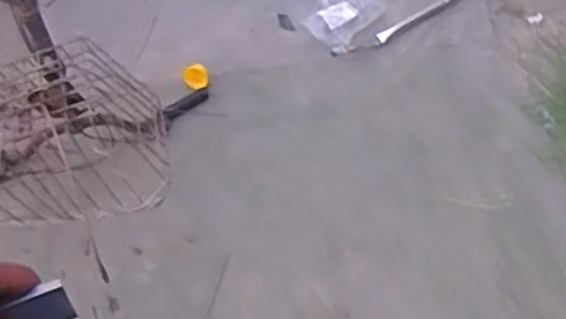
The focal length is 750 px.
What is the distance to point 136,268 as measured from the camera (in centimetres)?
141.1

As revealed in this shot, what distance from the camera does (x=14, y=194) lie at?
1269 millimetres

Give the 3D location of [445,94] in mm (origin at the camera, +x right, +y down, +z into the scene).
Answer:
(343, -138, 1610)

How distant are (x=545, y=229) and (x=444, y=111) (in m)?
0.315

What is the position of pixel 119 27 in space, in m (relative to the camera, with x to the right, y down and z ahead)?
(-0.372, -0.300, 1.708)

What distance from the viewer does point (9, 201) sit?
1272 millimetres

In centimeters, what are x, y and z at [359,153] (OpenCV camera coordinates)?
(15.6, -1.3, 153.5)

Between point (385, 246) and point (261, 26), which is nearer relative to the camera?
point (385, 246)

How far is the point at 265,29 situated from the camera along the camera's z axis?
5.644 feet

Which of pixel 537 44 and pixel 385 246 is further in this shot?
pixel 537 44

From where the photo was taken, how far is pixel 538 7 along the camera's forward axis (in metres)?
1.743

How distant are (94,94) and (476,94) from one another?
2.653 feet

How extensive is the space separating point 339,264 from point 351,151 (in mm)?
241

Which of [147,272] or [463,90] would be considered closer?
[147,272]

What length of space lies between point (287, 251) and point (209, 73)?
1.458 feet

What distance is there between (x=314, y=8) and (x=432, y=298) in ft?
2.343

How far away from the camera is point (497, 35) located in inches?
66.89

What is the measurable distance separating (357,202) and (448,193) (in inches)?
7.17

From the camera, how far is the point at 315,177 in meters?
1.520

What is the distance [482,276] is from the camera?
140.5 centimetres

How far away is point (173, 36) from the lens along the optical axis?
1703 mm
